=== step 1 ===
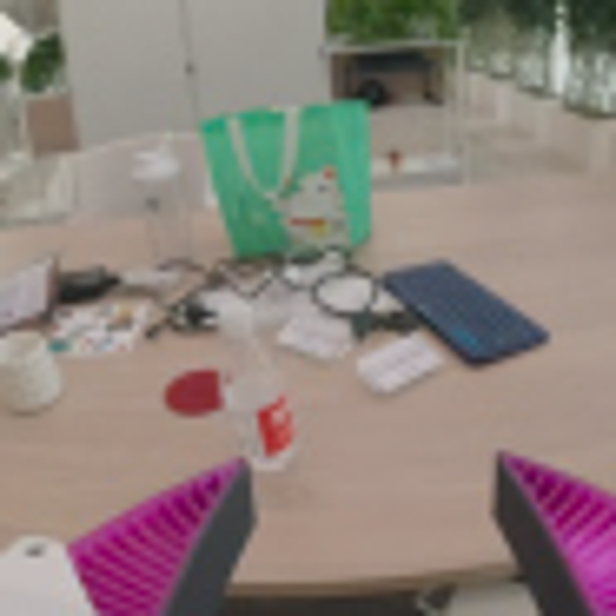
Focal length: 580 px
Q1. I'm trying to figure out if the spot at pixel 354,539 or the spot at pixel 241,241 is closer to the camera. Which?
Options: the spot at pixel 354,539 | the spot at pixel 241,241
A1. the spot at pixel 354,539

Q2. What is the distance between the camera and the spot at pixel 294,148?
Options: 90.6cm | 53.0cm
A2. 90.6cm

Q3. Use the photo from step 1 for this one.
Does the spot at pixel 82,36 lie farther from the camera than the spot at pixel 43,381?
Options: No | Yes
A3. Yes

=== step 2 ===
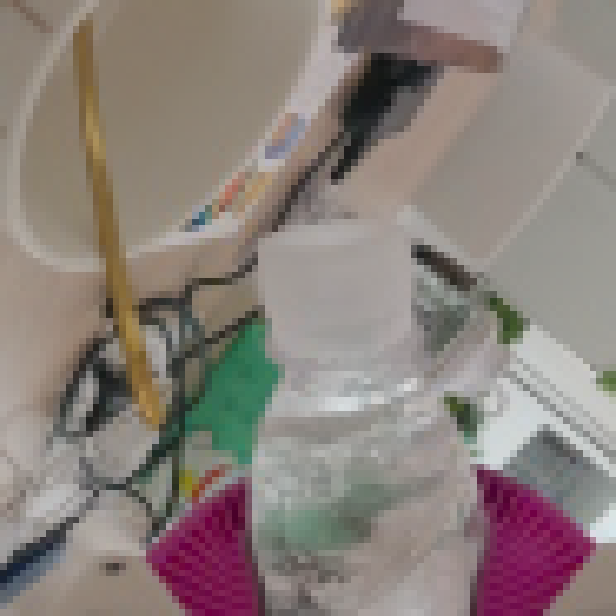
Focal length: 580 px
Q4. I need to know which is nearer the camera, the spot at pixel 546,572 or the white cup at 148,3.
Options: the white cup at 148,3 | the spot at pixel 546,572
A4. the spot at pixel 546,572

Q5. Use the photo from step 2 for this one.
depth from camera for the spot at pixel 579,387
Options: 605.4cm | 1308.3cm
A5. 605.4cm

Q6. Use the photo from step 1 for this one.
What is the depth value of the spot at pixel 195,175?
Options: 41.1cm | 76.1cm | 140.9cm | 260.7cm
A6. 140.9cm

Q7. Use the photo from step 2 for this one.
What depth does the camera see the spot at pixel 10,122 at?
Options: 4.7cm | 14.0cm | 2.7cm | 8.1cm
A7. 8.1cm

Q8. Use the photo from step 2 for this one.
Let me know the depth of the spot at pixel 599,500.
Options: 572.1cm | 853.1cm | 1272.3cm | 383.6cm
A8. 572.1cm

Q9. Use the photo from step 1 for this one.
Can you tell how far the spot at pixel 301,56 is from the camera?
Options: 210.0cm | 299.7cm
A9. 299.7cm

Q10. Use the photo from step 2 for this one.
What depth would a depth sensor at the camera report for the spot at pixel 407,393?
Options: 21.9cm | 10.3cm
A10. 10.3cm

